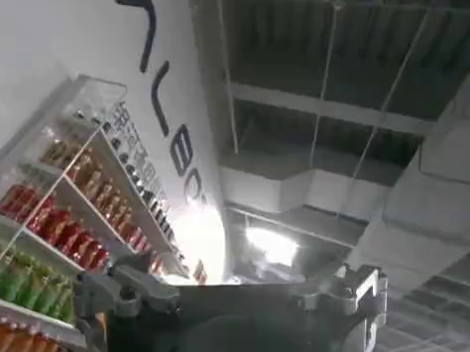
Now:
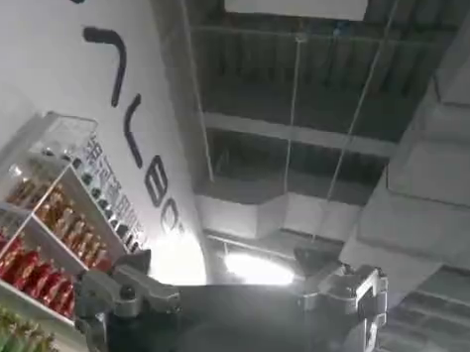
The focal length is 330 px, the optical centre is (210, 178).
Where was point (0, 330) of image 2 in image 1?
[35, 281]
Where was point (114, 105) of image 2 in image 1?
[143, 71]
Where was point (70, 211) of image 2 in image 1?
[99, 174]
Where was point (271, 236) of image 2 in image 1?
[293, 212]
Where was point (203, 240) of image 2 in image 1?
[225, 212]
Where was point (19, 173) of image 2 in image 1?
[52, 134]
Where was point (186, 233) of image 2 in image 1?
[209, 204]
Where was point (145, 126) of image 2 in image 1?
[172, 94]
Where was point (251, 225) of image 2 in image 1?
[273, 200]
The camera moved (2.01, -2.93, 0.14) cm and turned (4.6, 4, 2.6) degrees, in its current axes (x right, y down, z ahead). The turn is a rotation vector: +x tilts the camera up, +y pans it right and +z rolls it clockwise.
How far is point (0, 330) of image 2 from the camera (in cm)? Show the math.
Same point in image 1: (35, 281)
Lens distortion: small
With the camera's turn undone = (35, 281) rotated by (-4.6, -4, -2.6) degrees = (4, 325)
Shift in y = 325 − 330 = -5 px, too small to triangulate
Estimated depth ≈ 156.6 cm
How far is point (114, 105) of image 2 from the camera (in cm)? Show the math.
Same point in image 1: (143, 71)
Lens distortion: small
With the camera's turn undone = (143, 71) rotated by (-4.6, -4, -2.6) degrees = (116, 102)
Shift in y = 102 − 105 = -3 px, too small to triangulate
Estimated depth ≈ 266.3 cm
